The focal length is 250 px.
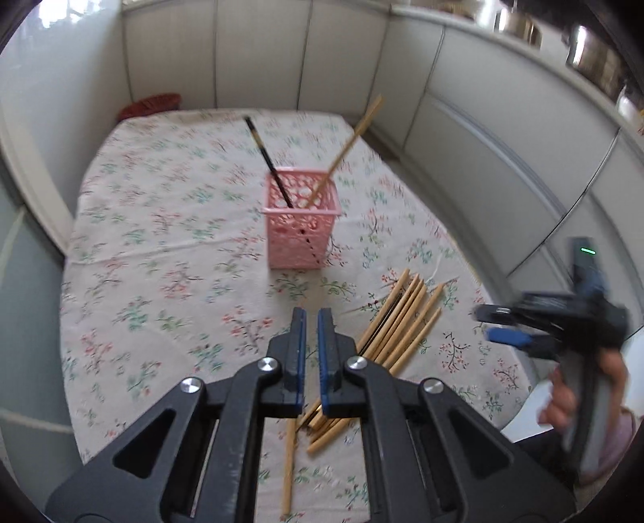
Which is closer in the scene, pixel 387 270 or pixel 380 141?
pixel 387 270

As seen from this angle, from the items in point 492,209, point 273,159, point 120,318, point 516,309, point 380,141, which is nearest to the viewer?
point 516,309

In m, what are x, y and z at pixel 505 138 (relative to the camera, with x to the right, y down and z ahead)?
(0.608, -0.360, 0.534)

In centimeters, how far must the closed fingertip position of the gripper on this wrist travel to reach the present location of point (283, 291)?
15.8

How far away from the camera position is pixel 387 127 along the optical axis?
109.2 centimetres

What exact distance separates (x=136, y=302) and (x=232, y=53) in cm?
103.7

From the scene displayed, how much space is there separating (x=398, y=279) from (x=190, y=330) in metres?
0.263

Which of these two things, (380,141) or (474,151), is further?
(380,141)

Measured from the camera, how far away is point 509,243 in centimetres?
62.1

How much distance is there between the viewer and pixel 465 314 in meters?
0.290

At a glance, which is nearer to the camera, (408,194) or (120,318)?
(120,318)

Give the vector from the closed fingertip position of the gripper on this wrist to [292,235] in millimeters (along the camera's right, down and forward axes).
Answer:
(-19, -53, 122)

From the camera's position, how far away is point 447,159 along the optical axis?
31.66 inches

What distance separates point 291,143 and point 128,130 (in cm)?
40.3

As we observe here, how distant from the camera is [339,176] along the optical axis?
434 mm

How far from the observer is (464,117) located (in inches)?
25.89

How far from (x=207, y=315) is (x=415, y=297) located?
0.842ft

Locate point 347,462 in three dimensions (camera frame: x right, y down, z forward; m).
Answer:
(0.035, 0.202, 0.175)

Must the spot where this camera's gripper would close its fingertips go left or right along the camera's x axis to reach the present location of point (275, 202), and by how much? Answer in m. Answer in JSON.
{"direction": "left", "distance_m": 0.038}

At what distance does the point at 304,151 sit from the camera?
0.467 meters

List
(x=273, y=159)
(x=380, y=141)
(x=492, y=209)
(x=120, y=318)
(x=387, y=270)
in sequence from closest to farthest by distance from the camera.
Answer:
1. (x=120, y=318)
2. (x=387, y=270)
3. (x=273, y=159)
4. (x=492, y=209)
5. (x=380, y=141)

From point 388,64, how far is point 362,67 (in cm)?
13.4

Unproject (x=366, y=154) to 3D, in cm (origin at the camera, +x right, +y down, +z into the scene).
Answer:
(11.8, -21.2, 49.1)

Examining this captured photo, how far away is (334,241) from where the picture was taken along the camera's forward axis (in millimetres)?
341

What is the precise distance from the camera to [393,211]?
0.396 m

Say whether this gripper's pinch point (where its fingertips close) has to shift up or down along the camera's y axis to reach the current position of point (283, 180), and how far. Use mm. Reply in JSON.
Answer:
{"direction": "up", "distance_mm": 117}

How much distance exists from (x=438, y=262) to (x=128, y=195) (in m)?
0.523
